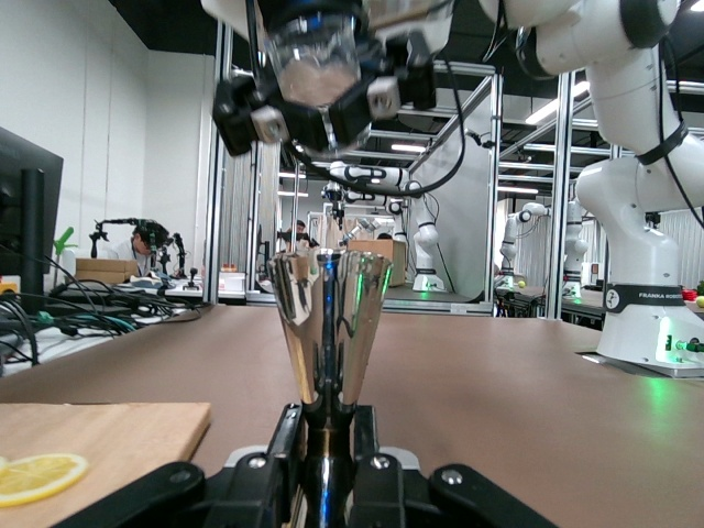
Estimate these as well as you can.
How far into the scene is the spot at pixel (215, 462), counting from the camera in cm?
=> approximately 34.1cm
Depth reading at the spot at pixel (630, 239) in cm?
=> approximately 77.7cm
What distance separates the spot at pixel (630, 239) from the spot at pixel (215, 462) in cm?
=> approximately 78.6cm
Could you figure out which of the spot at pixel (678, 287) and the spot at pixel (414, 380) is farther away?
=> the spot at pixel (678, 287)
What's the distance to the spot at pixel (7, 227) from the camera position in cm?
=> approximately 87.9cm
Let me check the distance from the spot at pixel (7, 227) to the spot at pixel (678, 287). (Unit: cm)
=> approximately 131.8cm
